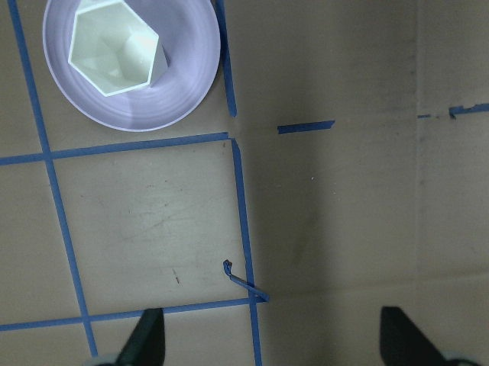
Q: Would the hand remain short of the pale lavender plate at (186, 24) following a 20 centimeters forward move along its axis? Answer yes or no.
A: yes
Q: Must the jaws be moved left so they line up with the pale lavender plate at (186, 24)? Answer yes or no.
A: yes
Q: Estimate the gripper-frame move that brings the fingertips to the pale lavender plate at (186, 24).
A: 8.4 centimeters left, 21.7 centimeters up, 27.7 centimeters forward
